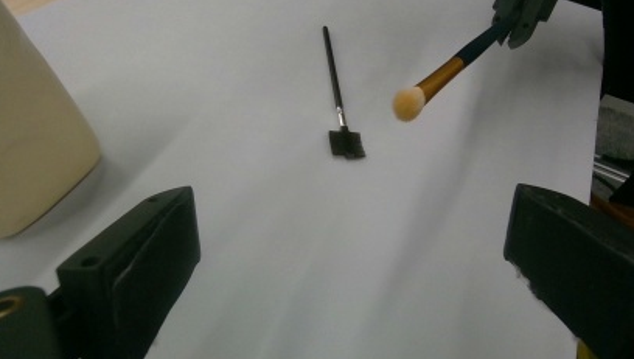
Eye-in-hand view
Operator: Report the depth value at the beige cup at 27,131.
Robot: I'd estimate 16.7 centimetres.
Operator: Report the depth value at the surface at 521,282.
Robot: I'd estimate 20.5 centimetres.
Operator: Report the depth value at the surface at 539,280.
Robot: I'd estimate 7.9 centimetres.
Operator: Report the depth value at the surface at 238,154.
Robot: I'd estimate 24.1 centimetres.
